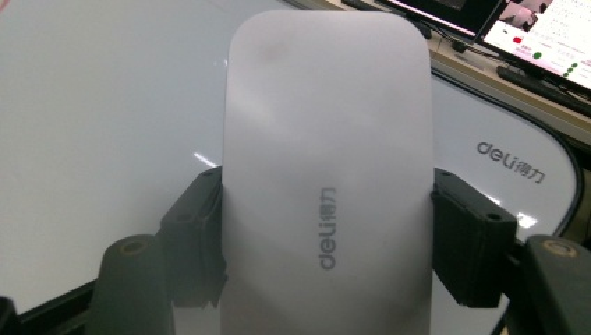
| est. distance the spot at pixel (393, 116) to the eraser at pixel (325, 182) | 27 mm. |
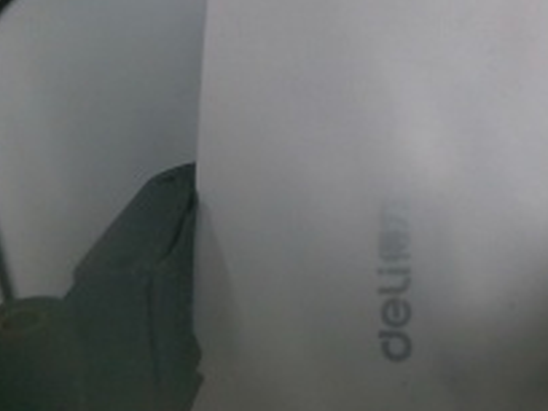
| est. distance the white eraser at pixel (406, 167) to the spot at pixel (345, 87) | 15 mm. |
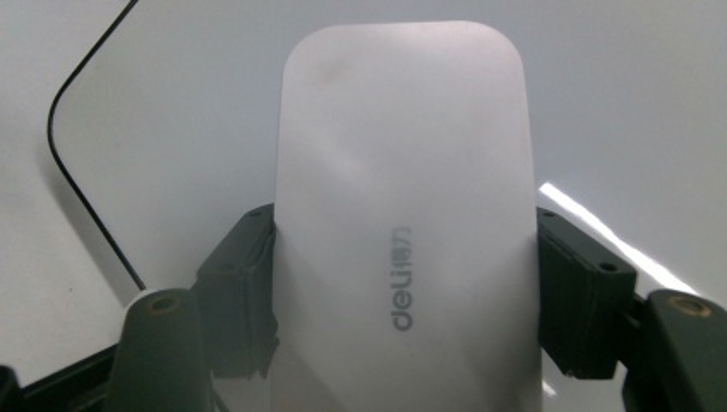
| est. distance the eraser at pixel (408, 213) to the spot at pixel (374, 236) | 9 mm. |
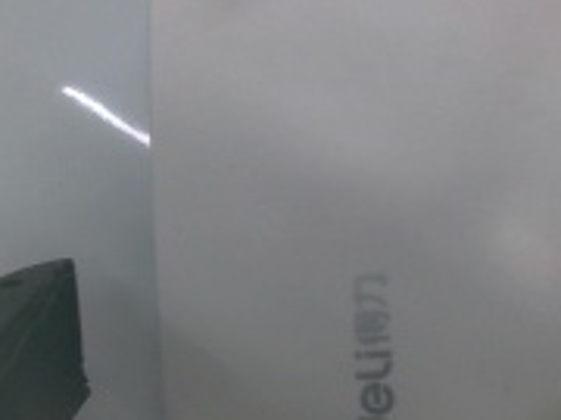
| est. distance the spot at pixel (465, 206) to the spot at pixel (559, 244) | 11 mm. |
